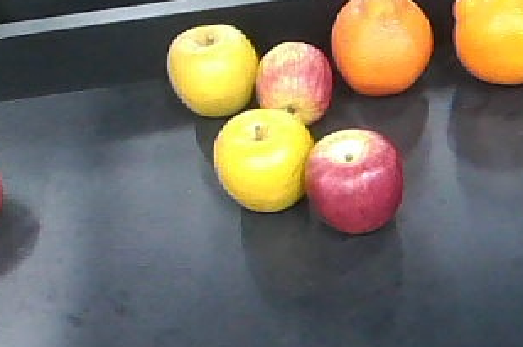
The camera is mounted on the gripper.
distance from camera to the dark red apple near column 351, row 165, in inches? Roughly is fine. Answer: Approx. 24 inches
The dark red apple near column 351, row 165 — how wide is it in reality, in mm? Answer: Approx. 71 millimetres
